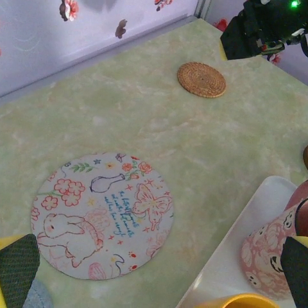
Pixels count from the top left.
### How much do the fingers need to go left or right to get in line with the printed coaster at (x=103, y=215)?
7.3 centimeters to the left

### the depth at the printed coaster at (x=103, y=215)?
32.6 centimeters

